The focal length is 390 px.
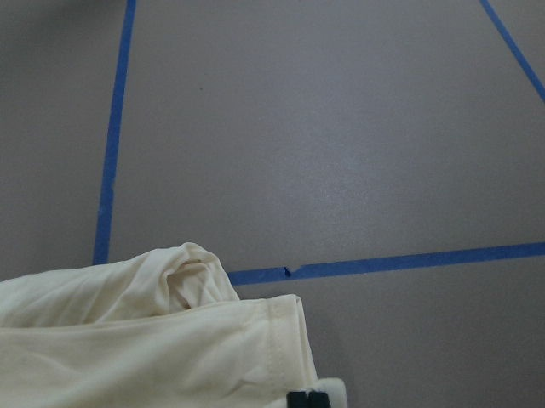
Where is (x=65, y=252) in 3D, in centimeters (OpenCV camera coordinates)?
(-14.4, 3.4, 27.2)

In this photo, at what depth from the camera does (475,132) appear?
0.346m

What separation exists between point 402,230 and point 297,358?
122 millimetres

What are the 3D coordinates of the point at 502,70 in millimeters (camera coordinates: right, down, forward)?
(228, -132, 391)

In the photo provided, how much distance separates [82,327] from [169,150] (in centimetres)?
15.0

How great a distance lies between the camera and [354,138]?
0.338m

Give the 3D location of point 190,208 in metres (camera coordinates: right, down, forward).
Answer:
(-0.062, 0.004, 0.294)

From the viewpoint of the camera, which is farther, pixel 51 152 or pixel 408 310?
pixel 51 152

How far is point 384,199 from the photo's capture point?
0.306 meters

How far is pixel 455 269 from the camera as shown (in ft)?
0.909

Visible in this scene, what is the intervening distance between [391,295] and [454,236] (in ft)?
0.231

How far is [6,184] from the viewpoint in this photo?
299 mm

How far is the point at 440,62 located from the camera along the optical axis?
0.394 m

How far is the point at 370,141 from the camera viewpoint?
13.22 inches

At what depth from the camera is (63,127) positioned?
0.331 metres

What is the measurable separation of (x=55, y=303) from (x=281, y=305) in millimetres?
139

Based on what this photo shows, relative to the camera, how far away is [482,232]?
29.3cm

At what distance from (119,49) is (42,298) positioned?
255 millimetres

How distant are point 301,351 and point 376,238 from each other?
0.100 metres

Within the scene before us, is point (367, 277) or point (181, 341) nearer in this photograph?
point (181, 341)

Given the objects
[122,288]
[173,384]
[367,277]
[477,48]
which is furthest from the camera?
[477,48]

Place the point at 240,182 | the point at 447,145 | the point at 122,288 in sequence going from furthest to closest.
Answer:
the point at 447,145
the point at 240,182
the point at 122,288

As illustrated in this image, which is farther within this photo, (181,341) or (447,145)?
(447,145)
